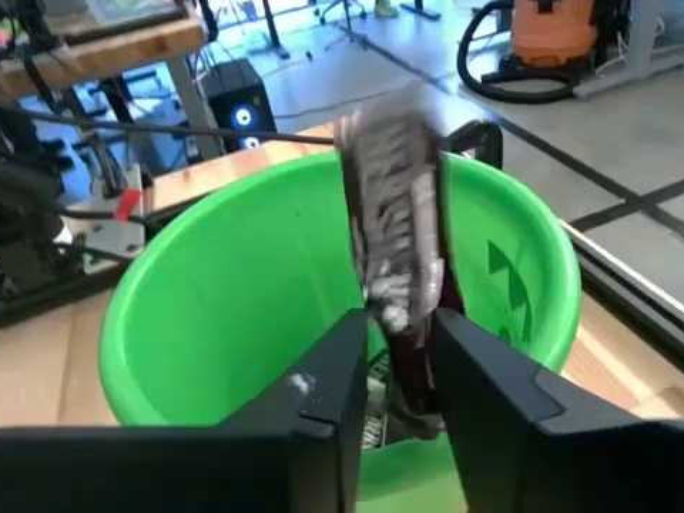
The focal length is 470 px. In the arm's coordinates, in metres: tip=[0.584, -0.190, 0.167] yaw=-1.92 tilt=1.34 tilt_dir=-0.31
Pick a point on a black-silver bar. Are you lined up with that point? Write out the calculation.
Black-silver bar: pixel (395, 242)
Spot straight below the gripper: (410, 332)
Error right in the image: about -0.002 m
Error up in the image: about 0.008 m
Image right, in the arm's axes = (cos(yaw), sin(yaw)) = (cos(-1.92), sin(-1.92)) = (-0.342, -0.940)
Image up, in the arm's axes = (-sin(yaw), cos(yaw)) = (0.940, -0.342)
Move = error right * image right + error up * image up = -0.002 * (-0.342, -0.940) + 0.008 * (0.940, -0.342) = (0.008, -0.001) m
New position = tip + move = (0.584, -0.190) + (0.008, -0.001) = (0.592, -0.191) m
Length of the move = sqrt(0.008^2 + (-0.001)^2) = 0.008 m
Lined up (within 0.02 m)? 0.008 < 0.02, so yes
